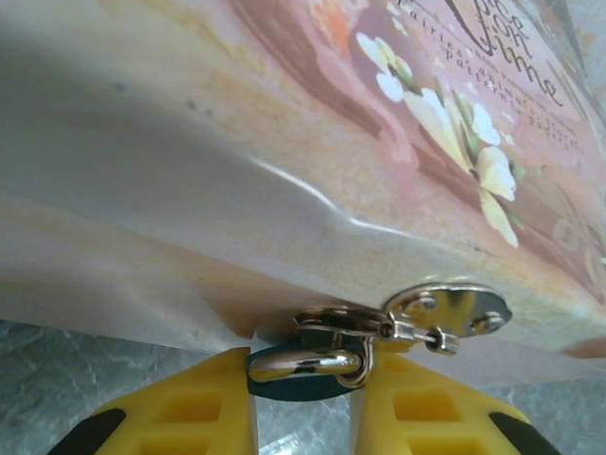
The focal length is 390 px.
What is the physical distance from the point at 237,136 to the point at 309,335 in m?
0.046

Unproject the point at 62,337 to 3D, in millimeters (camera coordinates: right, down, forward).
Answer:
(-78, 36, 123)

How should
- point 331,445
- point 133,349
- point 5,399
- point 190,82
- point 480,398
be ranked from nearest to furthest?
point 190,82 → point 480,398 → point 5,399 → point 133,349 → point 331,445

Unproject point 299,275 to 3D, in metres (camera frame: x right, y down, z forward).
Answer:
(-0.001, 0.008, 0.067)

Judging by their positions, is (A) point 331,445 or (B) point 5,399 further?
(A) point 331,445

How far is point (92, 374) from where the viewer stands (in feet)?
0.415

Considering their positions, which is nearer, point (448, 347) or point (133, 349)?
point (448, 347)

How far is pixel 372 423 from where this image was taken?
0.063m

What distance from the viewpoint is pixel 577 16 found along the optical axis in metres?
0.531

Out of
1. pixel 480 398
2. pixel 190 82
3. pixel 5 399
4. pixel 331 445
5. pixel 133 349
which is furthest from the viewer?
pixel 331 445

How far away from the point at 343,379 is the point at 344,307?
0.015 m

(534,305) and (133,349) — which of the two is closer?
(534,305)

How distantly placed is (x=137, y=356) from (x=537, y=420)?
0.277 m

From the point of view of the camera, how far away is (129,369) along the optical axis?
0.133 metres

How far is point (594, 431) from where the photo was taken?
31.3 centimetres

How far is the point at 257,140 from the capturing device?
0.049 metres

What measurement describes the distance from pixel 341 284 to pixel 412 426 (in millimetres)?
25

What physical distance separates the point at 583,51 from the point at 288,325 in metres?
0.648

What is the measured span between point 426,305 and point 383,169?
0.091 ft

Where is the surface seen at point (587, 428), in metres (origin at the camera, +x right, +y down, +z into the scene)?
(0.227, 0.160, 0.308)

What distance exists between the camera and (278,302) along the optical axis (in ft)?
0.252

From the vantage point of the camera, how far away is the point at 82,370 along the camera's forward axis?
0.409 ft

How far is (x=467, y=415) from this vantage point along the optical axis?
64 millimetres
